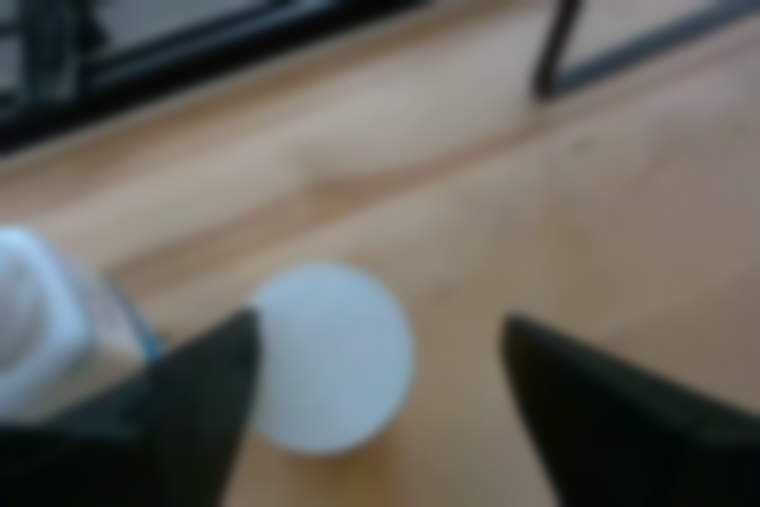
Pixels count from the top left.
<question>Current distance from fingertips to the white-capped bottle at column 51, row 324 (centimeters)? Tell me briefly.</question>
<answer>About 8.2 centimetres straight-line.</answer>
